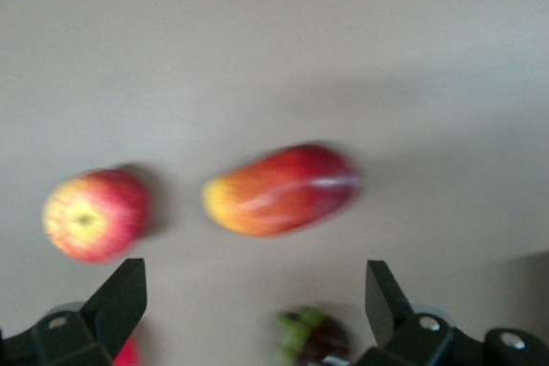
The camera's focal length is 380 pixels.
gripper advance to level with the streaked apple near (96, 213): 113 millimetres
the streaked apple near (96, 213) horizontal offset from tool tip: left 126 millimetres
